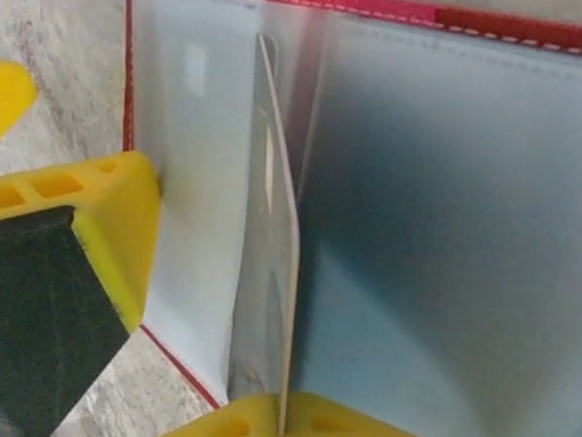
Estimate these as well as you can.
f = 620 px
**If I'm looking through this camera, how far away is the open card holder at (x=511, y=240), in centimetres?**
8.9

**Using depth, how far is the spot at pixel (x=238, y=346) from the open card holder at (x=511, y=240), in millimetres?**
74

